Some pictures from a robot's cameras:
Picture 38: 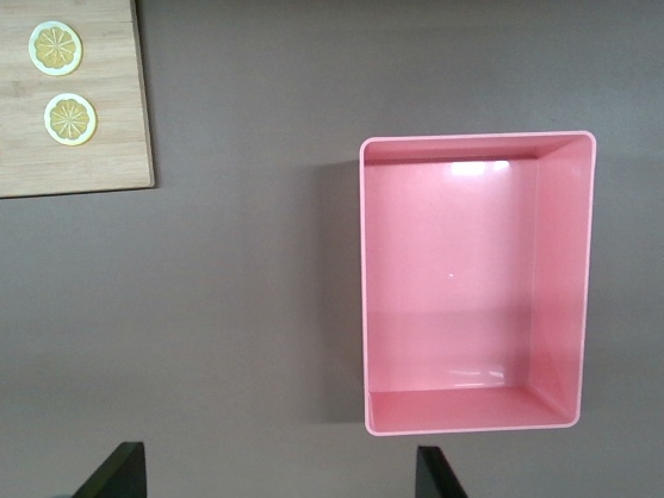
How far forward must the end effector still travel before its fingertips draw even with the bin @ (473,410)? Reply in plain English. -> Along the tool axis, the bin @ (473,410) sits beyond the tool tip by 374 mm.
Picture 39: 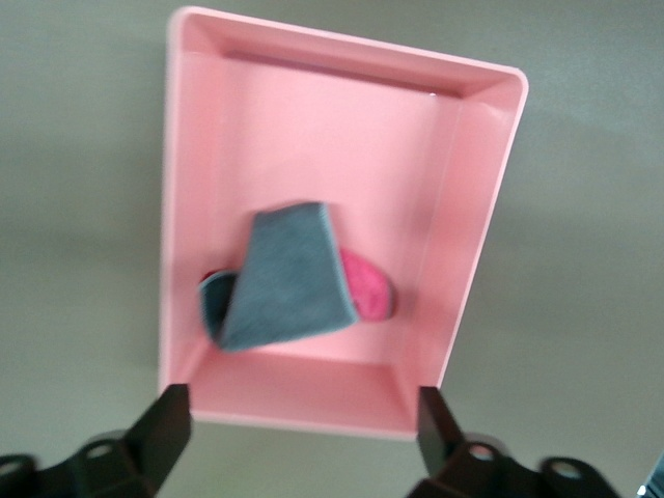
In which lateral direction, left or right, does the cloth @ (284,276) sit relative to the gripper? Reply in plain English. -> To center on the cloth @ (284,276), the arm must translate left.
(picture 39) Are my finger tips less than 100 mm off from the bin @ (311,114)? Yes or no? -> no
